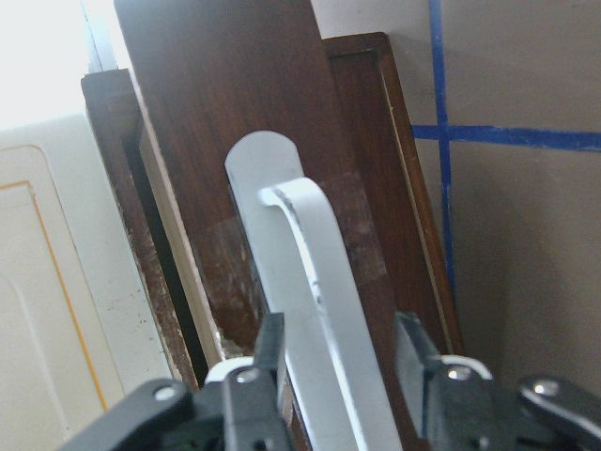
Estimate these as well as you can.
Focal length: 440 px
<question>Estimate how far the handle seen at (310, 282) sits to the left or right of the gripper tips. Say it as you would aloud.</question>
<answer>Left ten millimetres.</answer>
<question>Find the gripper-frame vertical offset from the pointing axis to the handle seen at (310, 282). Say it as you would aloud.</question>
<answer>Up twenty-three millimetres.</answer>
